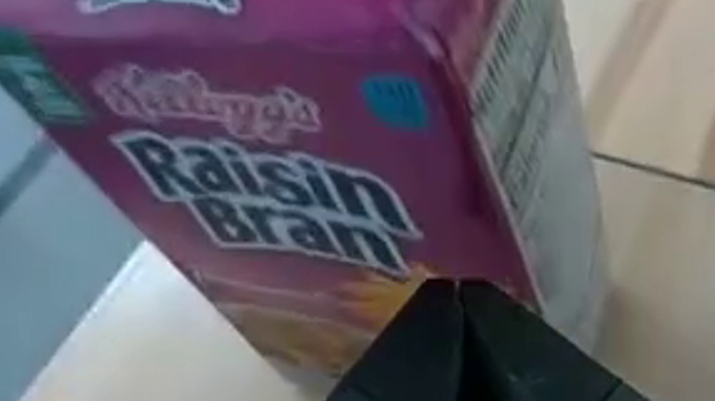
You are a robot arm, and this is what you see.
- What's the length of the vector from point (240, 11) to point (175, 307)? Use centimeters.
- about 15.0 centimetres
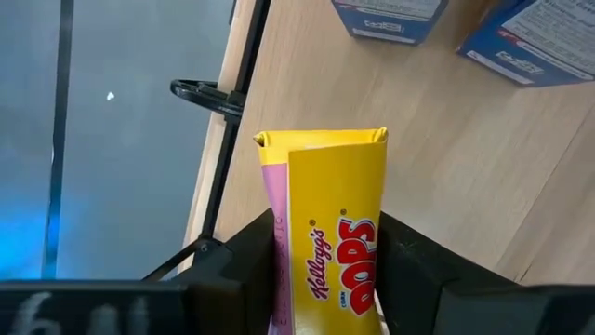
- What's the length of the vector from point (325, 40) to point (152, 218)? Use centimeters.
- about 130.4 centimetres
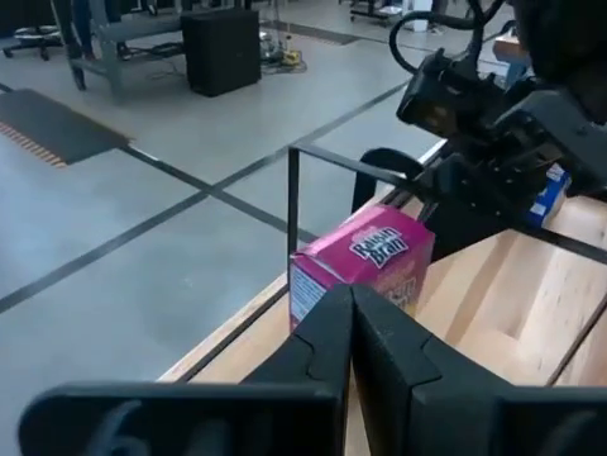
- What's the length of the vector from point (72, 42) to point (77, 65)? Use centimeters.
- about 19.4 centimetres
